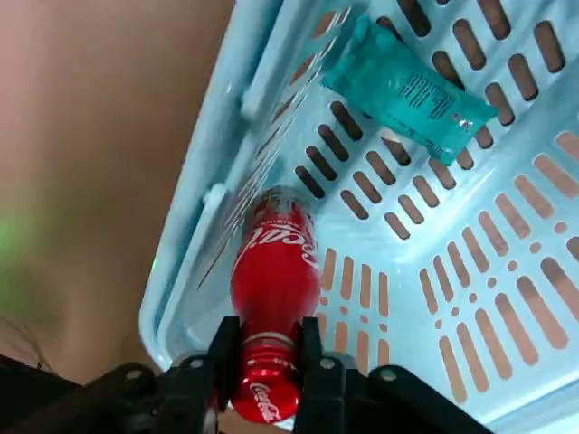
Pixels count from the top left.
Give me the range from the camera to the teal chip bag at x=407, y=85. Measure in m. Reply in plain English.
Along the camera's viewing axis, the teal chip bag at x=407, y=85 is 0.253 metres out.
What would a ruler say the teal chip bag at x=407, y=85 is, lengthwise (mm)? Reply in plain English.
At full length, the teal chip bag at x=407, y=85 measures close to 115 millimetres.
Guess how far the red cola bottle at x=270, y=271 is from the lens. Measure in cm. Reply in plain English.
In this image, the depth of the red cola bottle at x=270, y=271 is roughly 16.8 centimetres.
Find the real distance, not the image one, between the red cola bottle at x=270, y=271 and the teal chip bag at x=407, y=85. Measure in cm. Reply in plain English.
The real-world distance between the red cola bottle at x=270, y=271 and the teal chip bag at x=407, y=85 is approximately 17.7 centimetres.
